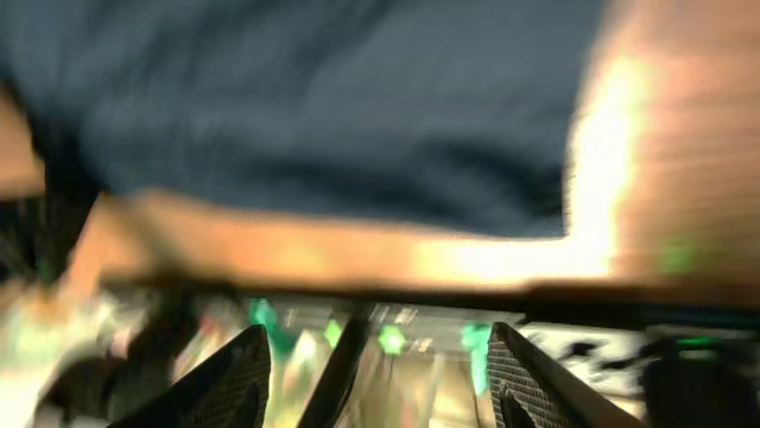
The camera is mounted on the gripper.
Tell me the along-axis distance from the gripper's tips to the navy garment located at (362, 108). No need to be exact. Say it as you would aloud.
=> seven inches
